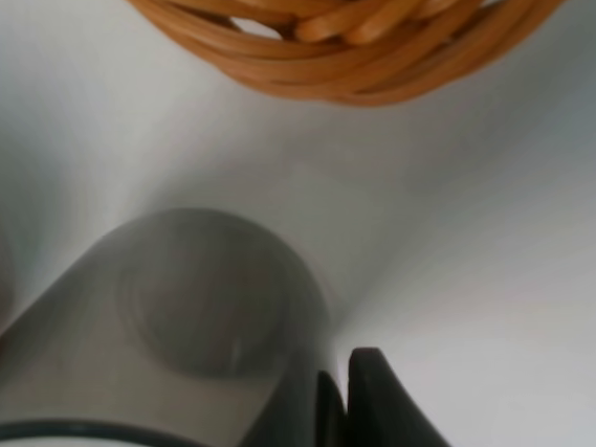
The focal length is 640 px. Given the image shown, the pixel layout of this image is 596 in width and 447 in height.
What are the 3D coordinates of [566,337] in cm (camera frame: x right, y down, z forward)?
(6.8, 2.9, 16.3)

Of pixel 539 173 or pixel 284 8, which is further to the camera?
pixel 539 173

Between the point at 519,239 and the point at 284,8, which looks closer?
the point at 284,8

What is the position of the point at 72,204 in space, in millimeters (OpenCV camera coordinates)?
(-57, -5, 162)

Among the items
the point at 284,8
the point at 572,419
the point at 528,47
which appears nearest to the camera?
the point at 284,8

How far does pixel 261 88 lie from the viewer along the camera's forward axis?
0.087 metres

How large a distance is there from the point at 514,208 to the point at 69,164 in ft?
0.361

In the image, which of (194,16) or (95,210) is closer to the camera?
(194,16)

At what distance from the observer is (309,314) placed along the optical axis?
0.165m

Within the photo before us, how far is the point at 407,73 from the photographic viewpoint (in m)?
0.083

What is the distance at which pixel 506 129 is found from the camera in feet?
0.494

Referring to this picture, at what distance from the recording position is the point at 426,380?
0.552 ft

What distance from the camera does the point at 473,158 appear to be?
0.153 metres

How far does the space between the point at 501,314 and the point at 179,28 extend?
0.114m

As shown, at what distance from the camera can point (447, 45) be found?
8.2cm

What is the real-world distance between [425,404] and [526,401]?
0.085 feet

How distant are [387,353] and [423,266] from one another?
0.026m

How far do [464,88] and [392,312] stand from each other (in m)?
0.058

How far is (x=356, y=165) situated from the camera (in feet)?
0.509

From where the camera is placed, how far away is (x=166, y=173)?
15.9 centimetres

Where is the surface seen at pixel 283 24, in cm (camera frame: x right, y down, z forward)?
(-0.2, -2.6, 8.3)

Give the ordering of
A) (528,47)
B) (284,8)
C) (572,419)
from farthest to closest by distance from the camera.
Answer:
(572,419) > (528,47) > (284,8)
